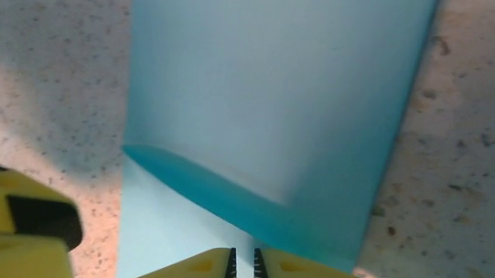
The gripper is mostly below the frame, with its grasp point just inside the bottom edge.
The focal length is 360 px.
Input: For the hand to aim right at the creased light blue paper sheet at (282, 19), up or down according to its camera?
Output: Up
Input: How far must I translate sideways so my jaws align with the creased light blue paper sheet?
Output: 1.0 cm to the right
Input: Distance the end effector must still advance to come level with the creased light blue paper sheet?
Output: 3.1 cm
